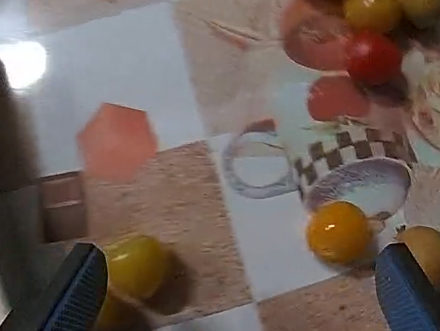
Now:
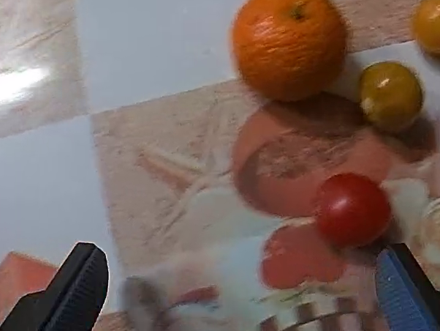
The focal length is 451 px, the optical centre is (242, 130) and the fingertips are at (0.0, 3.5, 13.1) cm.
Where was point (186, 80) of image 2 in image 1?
out of view
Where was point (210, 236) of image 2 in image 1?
[267, 82]
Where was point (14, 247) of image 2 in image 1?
[107, 98]
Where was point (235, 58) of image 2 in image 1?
out of view
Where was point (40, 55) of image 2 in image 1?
out of view
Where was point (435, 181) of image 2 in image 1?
[430, 51]
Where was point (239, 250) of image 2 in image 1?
[290, 92]
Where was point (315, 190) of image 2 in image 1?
[343, 51]
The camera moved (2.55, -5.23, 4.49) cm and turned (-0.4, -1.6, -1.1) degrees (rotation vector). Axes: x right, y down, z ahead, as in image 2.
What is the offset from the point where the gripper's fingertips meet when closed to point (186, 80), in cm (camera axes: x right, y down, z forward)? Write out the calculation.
Match in image 1: out of view, so can't triangulate
Depth by eye ≈ 14.9 cm
Right of the camera = (x - centre x) · depth / focal length = (186 - 242) · 14.9 / 451 = -1.9 cm
Down from the camera = (y - centre y) · depth / focal length = (80 - 130) · 14.9 / 451 = -1.7 cm
Offset = (right, down, depth) - fingertips = (-1.9, -1.7, 14.9) - (0.0, 3.5, 13.1) = (-1.9, -5.2, 1.8) cm
Is that point where the fingertips would close? no
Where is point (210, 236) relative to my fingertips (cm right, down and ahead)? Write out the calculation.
Match in image 1: (267, 82)
Lens distortion: small
With the camera's turn undone = (267, 82) rotated by (0.4, 1.6, 1.1) degrees = (281, 79)
Parallax in y = 79 - 236 = -157 px
Pixels from centre = 79 - 130 = -51 px
Depth = (focal length · move down - pixels from centre · move ahead) / parallax = (451 · (-5.23) - (-51) · 4.49) / (-157) = (-2358.73 - (-228.99)) / (-157) = -2129.74 / (-157) = 13.6 cm
Right of the camera = (x - centre x) · depth / focal length = (210 - 242) · 13.6 / 451 = -1.0 cm
Down from the camera = (y - centre y) · depth / focal length = (236 - 130) · 13.6 / 451 = 3.2 cm
Offset = (right, down, depth) - fingertips = (-1.0, 3.2, 13.6) - (0.0, 3.5, 13.1) = (-1.0, -0.3, 0.5) cm
Is that point where the fingertips would close? maybe
